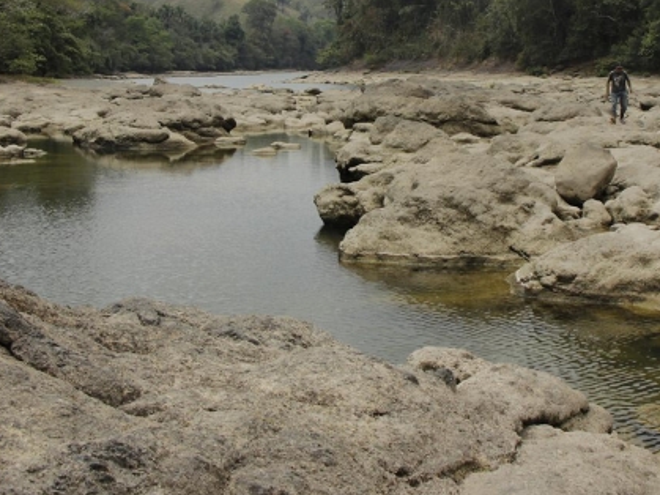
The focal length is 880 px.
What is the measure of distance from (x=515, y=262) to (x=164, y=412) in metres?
8.36

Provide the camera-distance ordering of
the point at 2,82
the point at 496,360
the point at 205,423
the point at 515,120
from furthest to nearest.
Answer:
the point at 2,82 > the point at 515,120 > the point at 496,360 > the point at 205,423

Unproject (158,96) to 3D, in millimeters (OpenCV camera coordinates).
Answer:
(-6250, -5497, 32173)

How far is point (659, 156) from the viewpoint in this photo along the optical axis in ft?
46.2

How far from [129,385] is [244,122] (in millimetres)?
27133

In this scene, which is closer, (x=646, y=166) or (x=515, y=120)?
(x=646, y=166)

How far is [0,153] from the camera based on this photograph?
2236 centimetres

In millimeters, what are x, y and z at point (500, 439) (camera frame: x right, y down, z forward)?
(795, 891, 4116)

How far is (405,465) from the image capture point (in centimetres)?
361

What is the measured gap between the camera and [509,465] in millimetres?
3886

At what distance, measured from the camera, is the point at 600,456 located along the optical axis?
4.13 metres

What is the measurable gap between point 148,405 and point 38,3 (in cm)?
5345

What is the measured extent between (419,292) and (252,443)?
286 inches

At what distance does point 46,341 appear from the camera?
13.5ft

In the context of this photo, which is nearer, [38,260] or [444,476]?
[444,476]

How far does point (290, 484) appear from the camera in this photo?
3.24 meters

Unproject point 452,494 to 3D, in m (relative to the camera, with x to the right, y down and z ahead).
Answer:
(0.49, 0.98, 3.54)

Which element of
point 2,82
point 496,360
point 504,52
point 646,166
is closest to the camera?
point 496,360

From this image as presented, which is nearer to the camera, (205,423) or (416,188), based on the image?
(205,423)

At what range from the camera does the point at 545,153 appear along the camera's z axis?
15.5m

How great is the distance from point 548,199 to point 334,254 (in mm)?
3134

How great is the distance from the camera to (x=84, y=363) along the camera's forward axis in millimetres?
4043

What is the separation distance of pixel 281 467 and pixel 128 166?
19803mm
